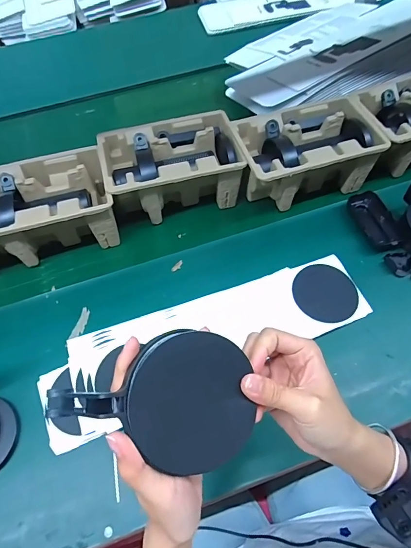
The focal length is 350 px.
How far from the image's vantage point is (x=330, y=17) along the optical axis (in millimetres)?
818

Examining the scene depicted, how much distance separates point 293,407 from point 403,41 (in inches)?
30.37

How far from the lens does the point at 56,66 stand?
1.050 m

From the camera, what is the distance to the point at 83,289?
55.4cm

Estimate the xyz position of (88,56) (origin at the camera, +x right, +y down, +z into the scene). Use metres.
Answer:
(-0.355, -0.658, 1.068)

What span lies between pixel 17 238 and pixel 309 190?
1.581ft

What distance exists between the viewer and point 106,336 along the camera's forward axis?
20.05 inches

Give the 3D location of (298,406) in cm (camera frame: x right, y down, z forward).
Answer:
(6.9, 9.8, 26.0)

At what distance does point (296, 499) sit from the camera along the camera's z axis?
0.554 metres

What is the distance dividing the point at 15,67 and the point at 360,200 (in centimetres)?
105.0

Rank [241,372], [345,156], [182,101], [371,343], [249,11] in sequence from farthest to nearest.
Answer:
[249,11]
[182,101]
[345,156]
[371,343]
[241,372]

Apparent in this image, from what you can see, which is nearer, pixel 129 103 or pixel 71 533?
pixel 71 533

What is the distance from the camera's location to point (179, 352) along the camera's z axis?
0.819ft

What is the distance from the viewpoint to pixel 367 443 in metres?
0.289

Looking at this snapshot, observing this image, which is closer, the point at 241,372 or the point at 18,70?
the point at 241,372

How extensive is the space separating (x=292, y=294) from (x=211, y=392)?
287mm

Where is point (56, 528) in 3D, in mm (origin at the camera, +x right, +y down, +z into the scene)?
(-171, 292, 405)

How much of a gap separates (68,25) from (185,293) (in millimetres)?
1079

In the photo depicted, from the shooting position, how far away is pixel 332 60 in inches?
26.76

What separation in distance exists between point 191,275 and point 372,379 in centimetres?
29.8

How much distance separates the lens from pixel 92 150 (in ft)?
1.931

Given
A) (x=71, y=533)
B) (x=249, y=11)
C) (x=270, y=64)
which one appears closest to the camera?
(x=71, y=533)
